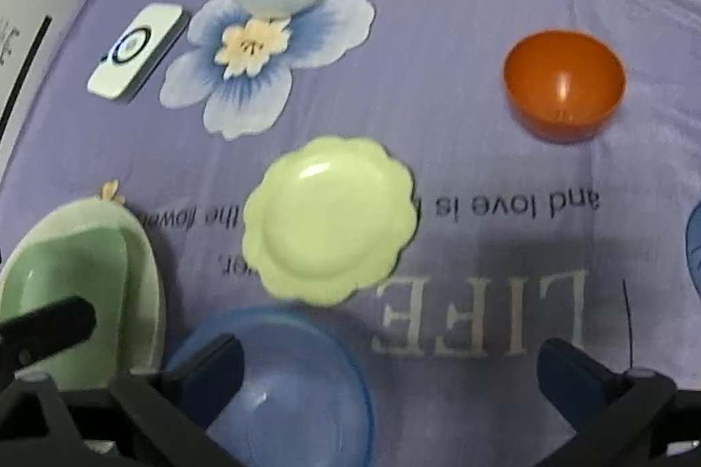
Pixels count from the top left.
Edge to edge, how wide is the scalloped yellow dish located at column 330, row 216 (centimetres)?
10.0 cm
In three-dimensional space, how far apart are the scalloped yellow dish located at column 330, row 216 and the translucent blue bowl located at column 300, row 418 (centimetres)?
10.7 cm
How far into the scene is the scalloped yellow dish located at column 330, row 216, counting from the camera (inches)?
10.6 in
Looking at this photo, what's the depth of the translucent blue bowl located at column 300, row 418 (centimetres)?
23.1 cm
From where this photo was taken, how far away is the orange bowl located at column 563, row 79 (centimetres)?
26.1 cm
